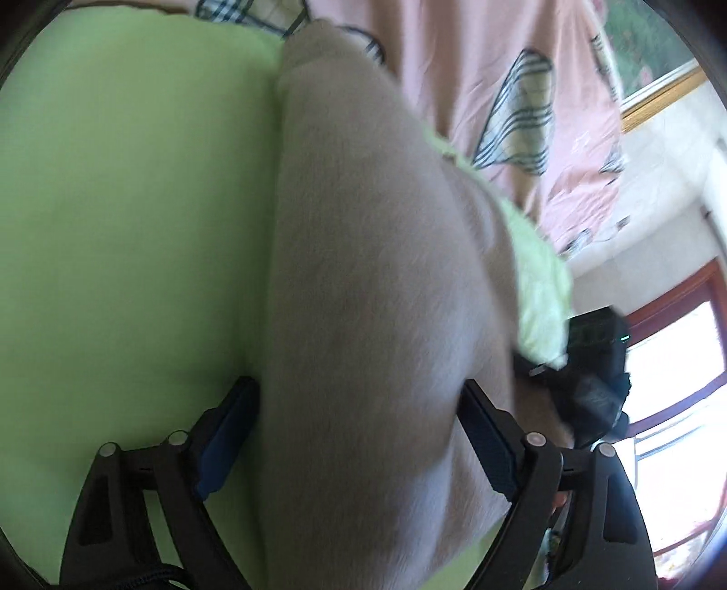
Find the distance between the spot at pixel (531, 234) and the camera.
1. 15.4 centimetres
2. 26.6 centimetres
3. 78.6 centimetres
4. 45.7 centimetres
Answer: 4
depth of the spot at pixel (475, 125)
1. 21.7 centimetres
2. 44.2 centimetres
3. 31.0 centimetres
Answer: 3
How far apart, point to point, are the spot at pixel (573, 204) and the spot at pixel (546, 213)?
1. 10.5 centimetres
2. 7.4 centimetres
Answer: 1
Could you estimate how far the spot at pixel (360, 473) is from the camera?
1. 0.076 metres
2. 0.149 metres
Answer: 1
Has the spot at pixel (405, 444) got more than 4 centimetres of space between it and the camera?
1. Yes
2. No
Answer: 1
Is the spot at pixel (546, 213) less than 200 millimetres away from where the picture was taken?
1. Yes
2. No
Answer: 2
